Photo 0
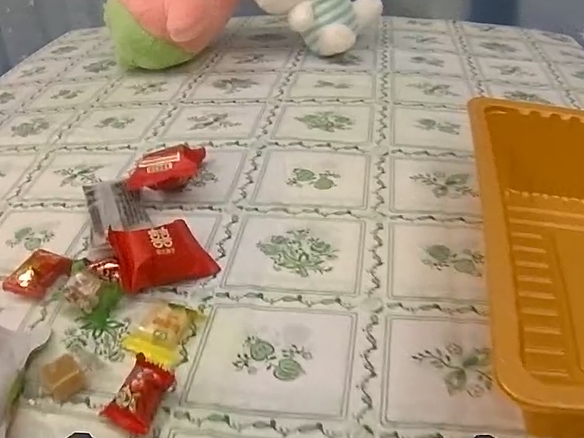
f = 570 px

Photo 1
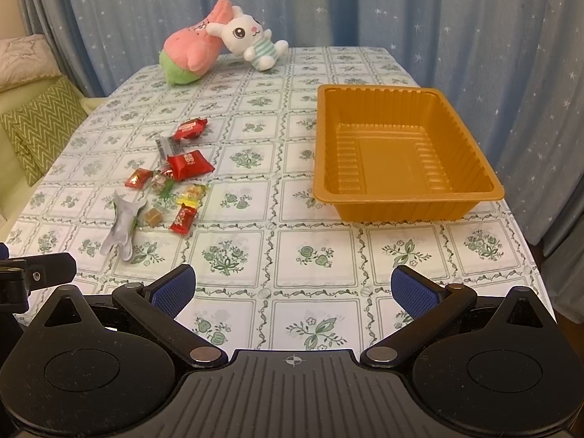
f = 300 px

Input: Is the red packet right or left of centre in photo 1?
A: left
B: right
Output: A
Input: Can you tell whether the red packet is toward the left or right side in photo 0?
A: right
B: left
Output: B
